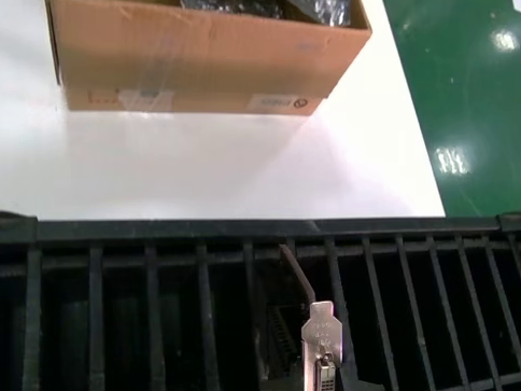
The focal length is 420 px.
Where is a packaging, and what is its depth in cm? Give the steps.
Pixel: (126, 43)
Opposite edges: (50, 33), (368, 38)
Span in pixels = sqrt((368 - 50)^2 + (38 - 33)^2) = 318 px
True span ≈ 30.6 cm
Distance = focal length * true span / span in pixels = 420 * 30.6 / 318 = 40.4 cm
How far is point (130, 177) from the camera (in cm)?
46.8
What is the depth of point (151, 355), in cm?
30.0
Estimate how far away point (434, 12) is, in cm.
204.8
